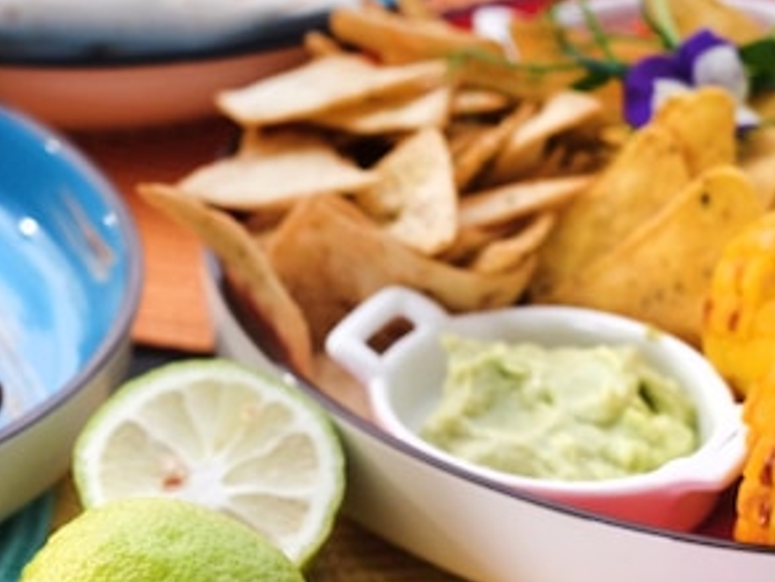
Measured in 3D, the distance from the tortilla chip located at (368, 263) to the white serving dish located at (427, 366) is 1.0 inches.
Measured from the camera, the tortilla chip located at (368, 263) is 24.3 inches away.
